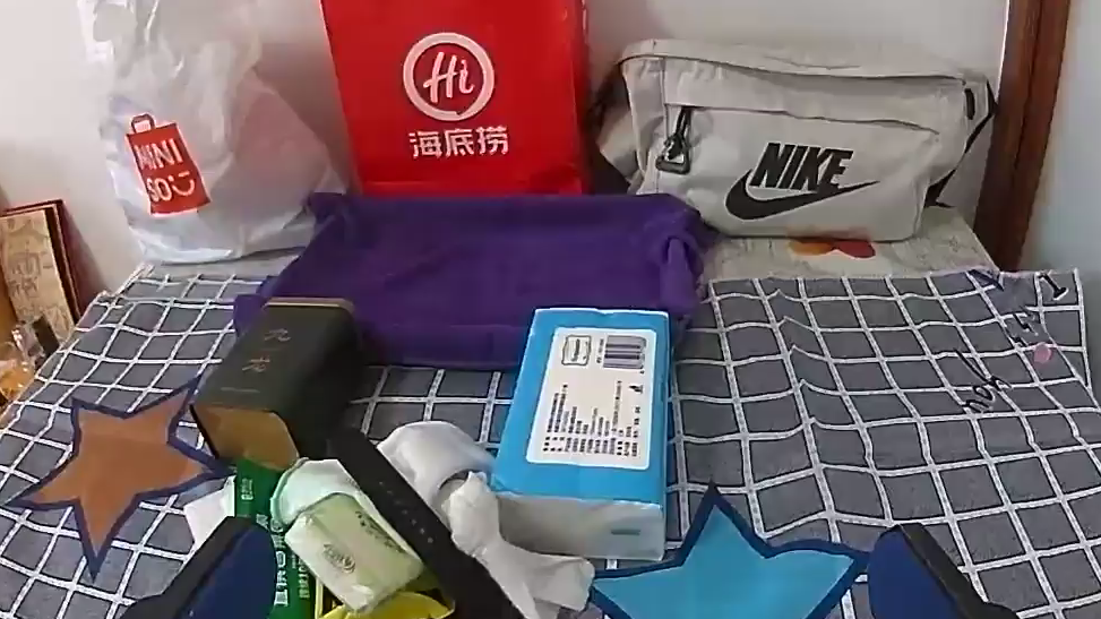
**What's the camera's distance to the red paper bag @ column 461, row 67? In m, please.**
Around 0.591 meters.

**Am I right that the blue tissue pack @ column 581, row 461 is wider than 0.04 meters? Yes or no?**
Yes.

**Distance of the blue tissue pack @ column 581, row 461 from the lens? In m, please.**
Around 0.358 meters.

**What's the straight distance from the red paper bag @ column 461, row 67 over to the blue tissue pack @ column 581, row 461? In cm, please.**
Around 39.5 centimeters.

